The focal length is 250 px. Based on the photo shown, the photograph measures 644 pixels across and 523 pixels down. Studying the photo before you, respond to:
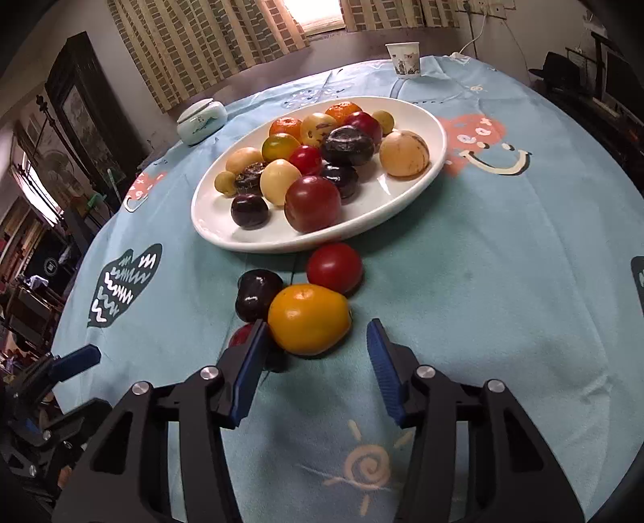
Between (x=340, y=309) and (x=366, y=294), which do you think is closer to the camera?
(x=340, y=309)

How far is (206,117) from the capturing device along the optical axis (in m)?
0.46

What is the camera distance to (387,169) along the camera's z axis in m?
0.18

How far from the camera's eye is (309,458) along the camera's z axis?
9.6 centimetres

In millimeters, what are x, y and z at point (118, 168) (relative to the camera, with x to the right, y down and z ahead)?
(-1340, -631, 1155)

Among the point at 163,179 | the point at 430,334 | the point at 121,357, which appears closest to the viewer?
the point at 430,334

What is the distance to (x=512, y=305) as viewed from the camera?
107 mm

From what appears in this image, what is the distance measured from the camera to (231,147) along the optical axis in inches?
11.02

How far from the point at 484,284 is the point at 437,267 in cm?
3.2

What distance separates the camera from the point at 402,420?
6.3cm

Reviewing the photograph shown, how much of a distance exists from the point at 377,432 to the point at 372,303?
0.238ft

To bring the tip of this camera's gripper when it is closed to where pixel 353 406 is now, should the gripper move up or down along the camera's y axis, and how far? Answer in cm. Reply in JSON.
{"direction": "down", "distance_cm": 3.6}

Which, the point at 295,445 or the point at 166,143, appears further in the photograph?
the point at 166,143

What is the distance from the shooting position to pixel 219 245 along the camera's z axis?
16.5 centimetres

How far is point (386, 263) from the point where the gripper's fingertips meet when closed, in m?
0.06

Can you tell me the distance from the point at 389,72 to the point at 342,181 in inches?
18.22

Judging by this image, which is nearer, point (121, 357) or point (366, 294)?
point (366, 294)

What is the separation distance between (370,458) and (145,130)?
1.87 meters

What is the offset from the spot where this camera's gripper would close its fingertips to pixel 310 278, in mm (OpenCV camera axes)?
(-6, -28, 11)

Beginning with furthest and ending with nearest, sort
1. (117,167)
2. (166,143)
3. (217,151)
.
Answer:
(117,167)
(166,143)
(217,151)

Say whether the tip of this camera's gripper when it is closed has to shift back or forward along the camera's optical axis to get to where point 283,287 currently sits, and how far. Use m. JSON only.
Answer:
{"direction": "forward", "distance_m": 0.020}

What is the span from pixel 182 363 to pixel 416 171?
22.7 centimetres

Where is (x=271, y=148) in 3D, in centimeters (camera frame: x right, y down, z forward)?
(-4.7, -11.6, 22.7)

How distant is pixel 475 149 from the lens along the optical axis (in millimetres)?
189

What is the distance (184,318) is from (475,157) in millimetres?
295

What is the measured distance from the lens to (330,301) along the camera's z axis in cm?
12.1

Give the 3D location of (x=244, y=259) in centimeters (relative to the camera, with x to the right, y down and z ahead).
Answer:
(-6.0, -0.3, 19.4)
